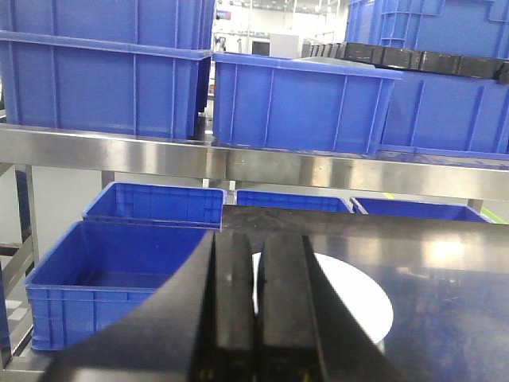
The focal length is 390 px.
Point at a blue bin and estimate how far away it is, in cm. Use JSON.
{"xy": [128, 203], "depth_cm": 152.2}
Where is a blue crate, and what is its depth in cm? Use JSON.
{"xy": [274, 103], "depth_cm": 71.8}
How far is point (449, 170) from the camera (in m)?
0.691
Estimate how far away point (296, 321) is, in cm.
7.8
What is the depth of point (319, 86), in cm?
71.2
